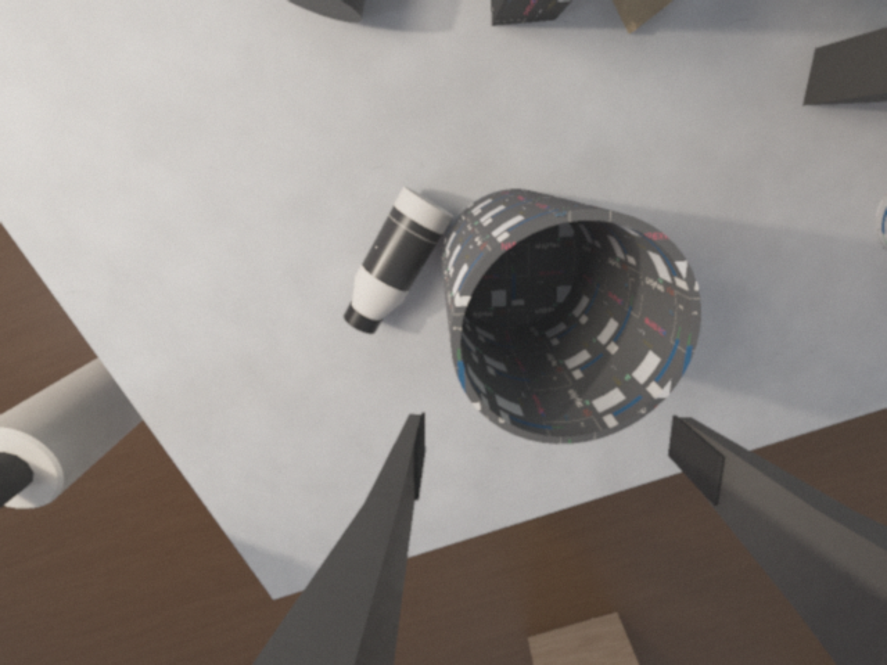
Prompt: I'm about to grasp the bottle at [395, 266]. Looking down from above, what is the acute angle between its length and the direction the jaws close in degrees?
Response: 59

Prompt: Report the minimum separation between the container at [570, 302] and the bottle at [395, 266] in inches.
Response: 0.2

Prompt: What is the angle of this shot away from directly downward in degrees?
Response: 21

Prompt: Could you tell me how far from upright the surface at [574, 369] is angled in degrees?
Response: 0

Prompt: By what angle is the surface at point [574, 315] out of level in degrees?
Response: 90

